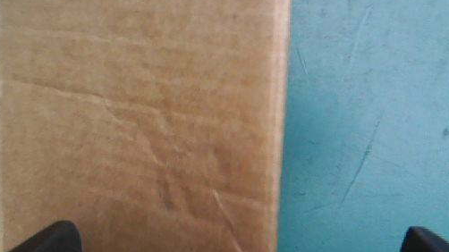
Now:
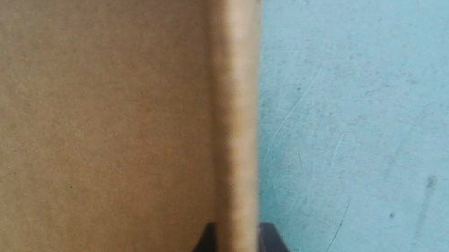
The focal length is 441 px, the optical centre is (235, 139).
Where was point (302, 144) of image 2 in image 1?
[303, 31]
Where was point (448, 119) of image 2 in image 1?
out of view
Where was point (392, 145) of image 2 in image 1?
out of view
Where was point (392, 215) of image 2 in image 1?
[446, 132]
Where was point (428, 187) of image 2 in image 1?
out of view
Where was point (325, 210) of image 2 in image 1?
[342, 134]
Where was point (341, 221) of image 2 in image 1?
[367, 147]
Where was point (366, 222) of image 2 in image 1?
[405, 145]
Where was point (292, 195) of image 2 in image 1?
[290, 115]
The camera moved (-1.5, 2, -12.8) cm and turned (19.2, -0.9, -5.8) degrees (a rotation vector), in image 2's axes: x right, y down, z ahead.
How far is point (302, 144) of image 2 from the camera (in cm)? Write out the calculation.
Match in image 1: (303, 31)
Lens distortion: small
Without the rotation = (303, 31) rotated by (-19.2, 0.9, 5.8) degrees = (312, 188)
Disparity in y = 188 - 144 = 44 px
Pixels from centre = 188 - 139 = 49 px
Depth = (focal length * move down - pixels from centre * move ahead) / disparity = (441 * 2 - 49 * (-12.8)) / 44 = (882 - (-627.2)) / 44 = 1509.2 / 44 = 34.3 cm
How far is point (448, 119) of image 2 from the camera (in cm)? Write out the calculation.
Match in image 1: out of view, so can't triangulate
Depth ~ 33.3 cm
